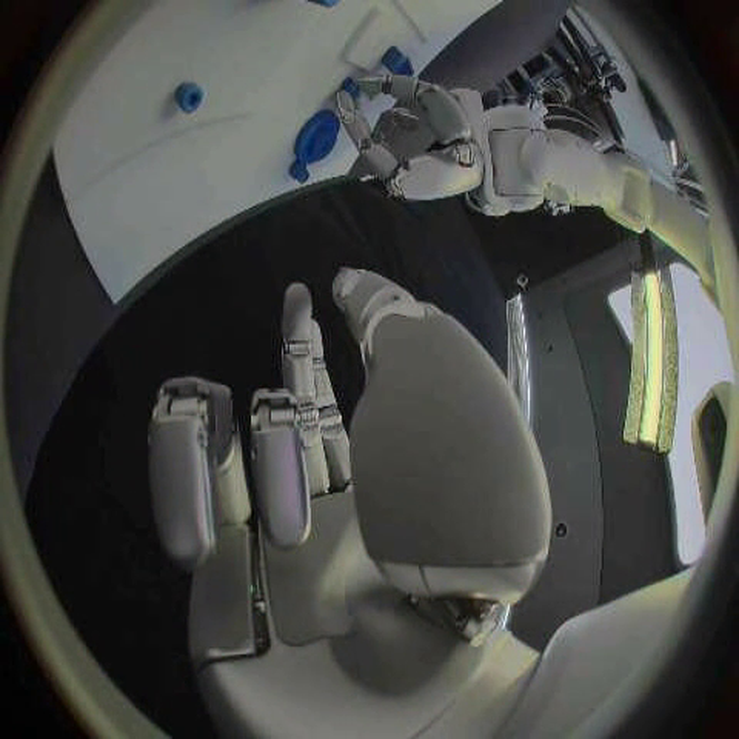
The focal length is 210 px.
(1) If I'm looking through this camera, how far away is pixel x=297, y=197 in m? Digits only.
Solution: 0.269
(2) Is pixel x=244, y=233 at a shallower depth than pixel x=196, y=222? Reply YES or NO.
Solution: NO
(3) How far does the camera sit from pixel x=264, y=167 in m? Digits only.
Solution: 0.168
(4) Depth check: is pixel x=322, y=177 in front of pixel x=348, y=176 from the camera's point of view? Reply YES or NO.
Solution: YES
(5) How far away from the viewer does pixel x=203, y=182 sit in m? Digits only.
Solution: 0.119
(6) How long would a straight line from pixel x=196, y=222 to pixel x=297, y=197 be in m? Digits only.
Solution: 0.168
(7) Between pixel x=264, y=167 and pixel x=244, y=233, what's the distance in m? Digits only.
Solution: 0.074
